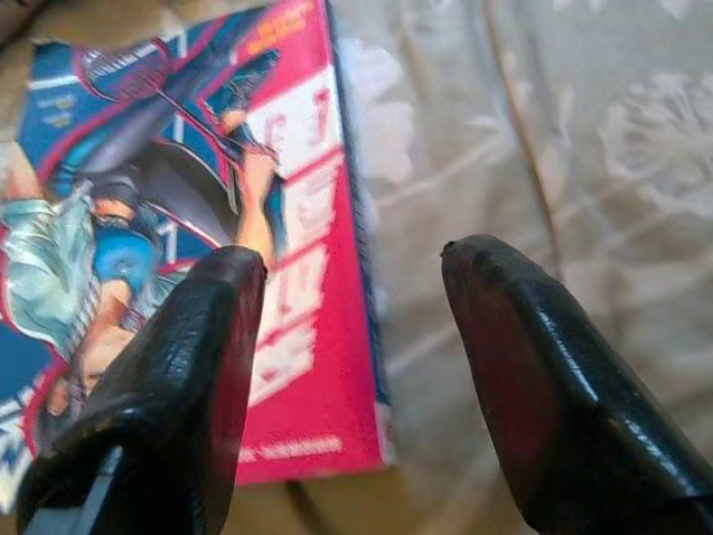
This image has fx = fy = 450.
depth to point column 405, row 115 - 18 centimeters
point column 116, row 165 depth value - 19 centimeters
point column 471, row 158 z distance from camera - 16 centimeters
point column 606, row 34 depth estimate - 17 centimeters
